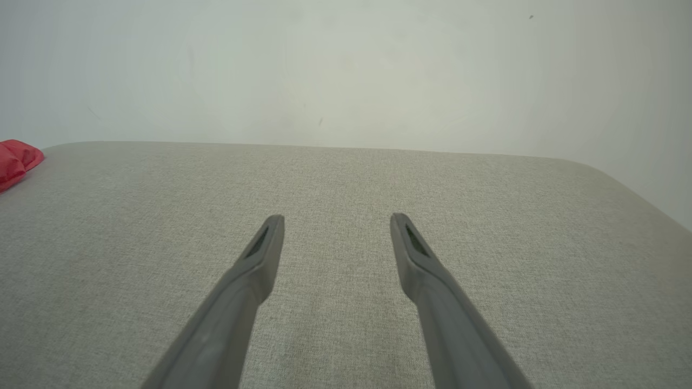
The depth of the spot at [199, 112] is 0.606 meters.
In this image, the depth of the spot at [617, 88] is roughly 0.480 meters.
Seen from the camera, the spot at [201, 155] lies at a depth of 0.397 meters.
